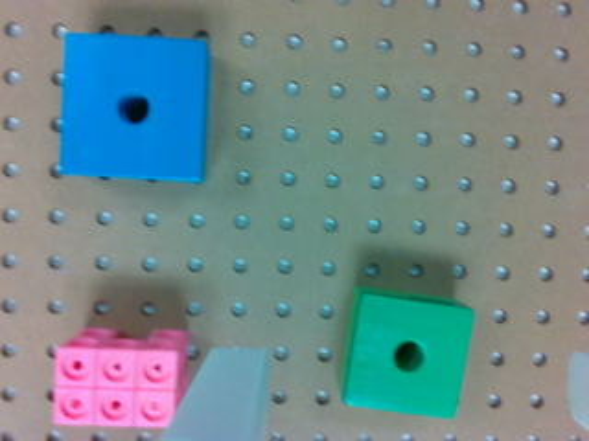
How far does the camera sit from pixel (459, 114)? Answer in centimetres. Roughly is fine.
I'd estimate 32 centimeters.
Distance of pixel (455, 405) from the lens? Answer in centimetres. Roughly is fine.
Somewhere near 30 centimeters.
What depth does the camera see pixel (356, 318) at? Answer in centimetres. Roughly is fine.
Approximately 30 centimeters.
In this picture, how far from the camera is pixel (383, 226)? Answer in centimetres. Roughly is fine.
Close to 32 centimeters.
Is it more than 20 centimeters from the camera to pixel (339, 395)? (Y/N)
Y
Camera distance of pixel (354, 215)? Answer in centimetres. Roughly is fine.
Maybe 32 centimeters.
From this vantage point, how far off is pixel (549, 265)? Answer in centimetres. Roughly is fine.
Roughly 33 centimeters from the viewpoint.
